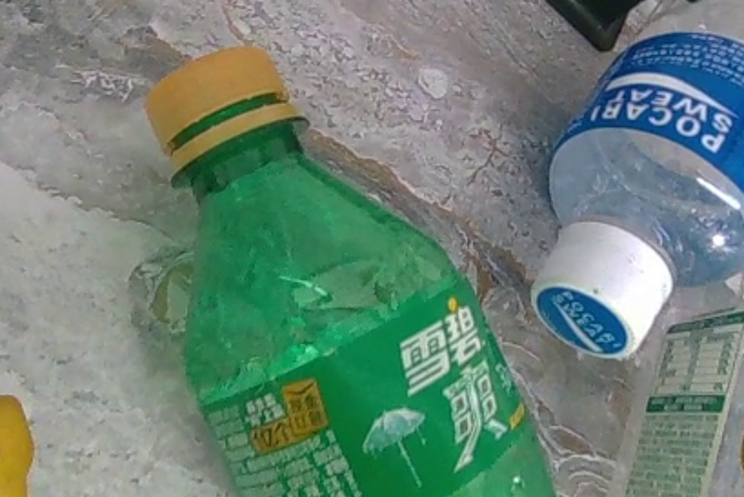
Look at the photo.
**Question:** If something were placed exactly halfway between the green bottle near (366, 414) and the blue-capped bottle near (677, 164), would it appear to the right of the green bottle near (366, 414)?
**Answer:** yes

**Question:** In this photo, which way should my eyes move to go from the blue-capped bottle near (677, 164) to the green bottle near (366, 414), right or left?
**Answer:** left

